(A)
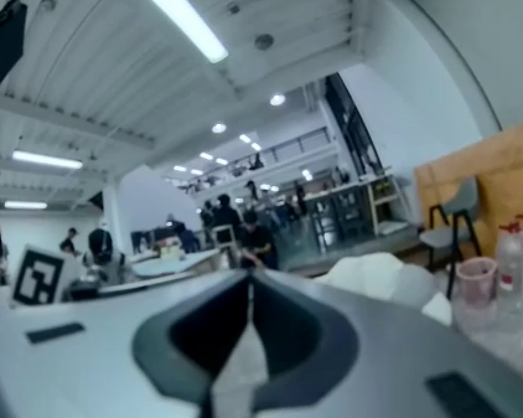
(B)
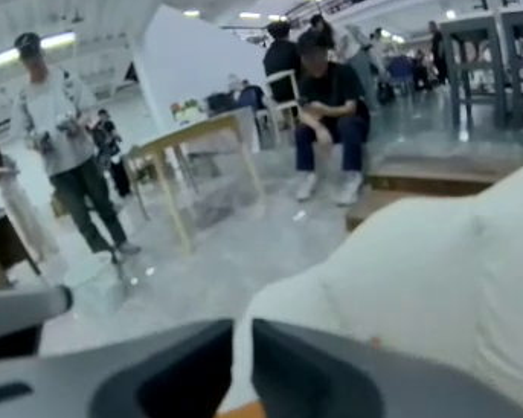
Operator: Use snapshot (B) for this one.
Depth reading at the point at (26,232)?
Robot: 1.78 metres
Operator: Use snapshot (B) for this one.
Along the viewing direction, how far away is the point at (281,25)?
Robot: 1.81 metres
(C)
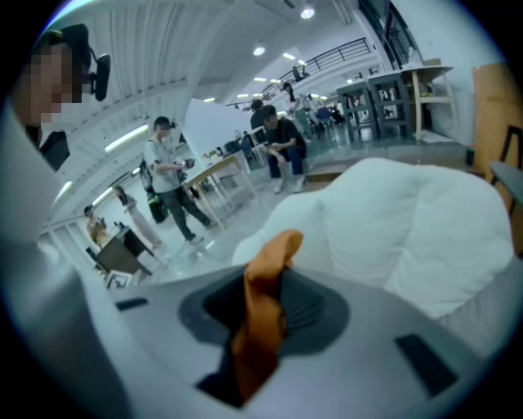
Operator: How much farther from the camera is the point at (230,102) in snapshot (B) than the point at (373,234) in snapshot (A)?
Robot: 1.76 metres
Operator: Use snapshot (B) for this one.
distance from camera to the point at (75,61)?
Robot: 2.83 metres
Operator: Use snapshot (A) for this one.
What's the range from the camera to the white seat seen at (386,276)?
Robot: 0.93 metres
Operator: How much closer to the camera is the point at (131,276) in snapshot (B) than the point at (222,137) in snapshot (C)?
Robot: 3.06 metres
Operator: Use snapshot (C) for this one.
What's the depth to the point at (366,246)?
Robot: 0.21 metres
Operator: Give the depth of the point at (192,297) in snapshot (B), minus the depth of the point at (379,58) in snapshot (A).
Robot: -0.61 metres
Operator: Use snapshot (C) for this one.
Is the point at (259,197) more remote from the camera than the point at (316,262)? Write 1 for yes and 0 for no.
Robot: 1
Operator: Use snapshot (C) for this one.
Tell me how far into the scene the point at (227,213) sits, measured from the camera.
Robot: 1.93 metres
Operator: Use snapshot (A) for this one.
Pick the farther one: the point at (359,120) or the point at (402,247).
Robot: The point at (359,120)
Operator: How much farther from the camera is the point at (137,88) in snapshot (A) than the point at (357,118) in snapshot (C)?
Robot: 0.25 metres
